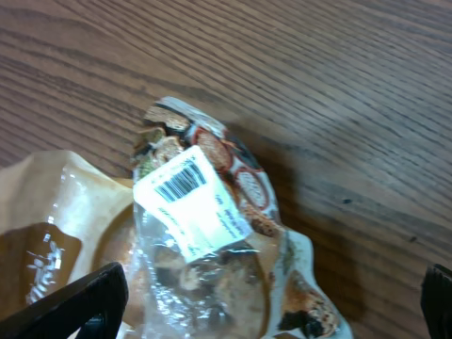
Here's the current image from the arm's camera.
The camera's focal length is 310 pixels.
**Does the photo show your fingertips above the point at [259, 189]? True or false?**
False.

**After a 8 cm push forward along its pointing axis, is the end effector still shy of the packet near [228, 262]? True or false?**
false

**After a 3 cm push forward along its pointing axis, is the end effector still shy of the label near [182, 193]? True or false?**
true

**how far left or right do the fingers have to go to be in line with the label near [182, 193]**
That's 39 mm left.

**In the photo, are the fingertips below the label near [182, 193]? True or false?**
True.

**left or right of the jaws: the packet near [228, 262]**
Should be left.

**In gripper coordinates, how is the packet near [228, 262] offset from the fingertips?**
Move 20 mm left, 26 mm down and 37 mm forward.

